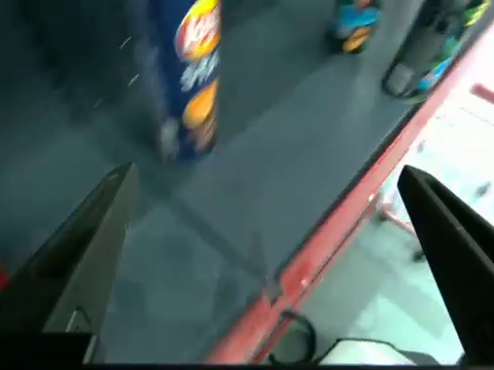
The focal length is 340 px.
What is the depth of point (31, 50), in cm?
31.4
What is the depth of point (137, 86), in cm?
42.9
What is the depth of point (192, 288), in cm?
30.2
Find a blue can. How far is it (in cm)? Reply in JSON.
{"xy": [182, 20], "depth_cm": 23.0}
